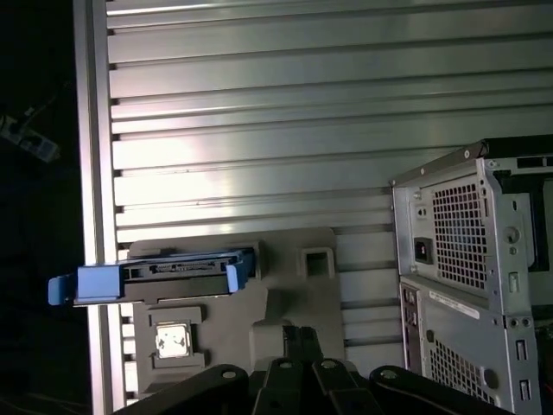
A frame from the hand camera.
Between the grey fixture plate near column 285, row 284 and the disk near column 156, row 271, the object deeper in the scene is the grey fixture plate.
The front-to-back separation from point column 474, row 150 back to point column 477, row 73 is 17 centimetres.
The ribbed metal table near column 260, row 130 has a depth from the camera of 37 centimetres.
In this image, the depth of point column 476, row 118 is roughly 37 centimetres.
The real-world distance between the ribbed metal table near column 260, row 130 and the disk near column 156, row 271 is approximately 21 centimetres.
